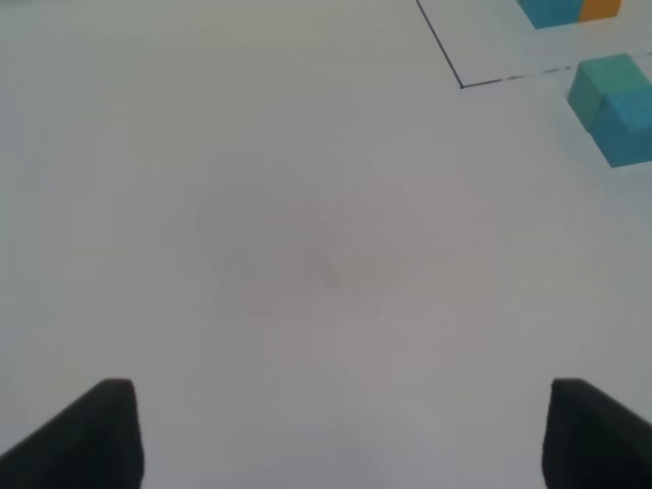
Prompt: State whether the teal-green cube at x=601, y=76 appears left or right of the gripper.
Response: right

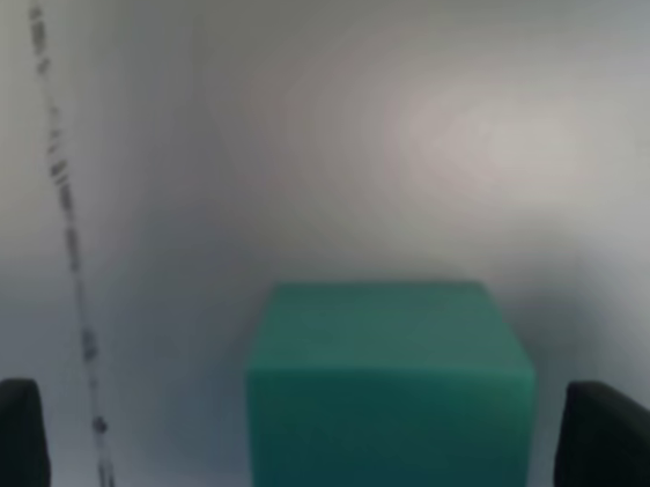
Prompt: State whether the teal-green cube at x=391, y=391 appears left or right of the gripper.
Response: right

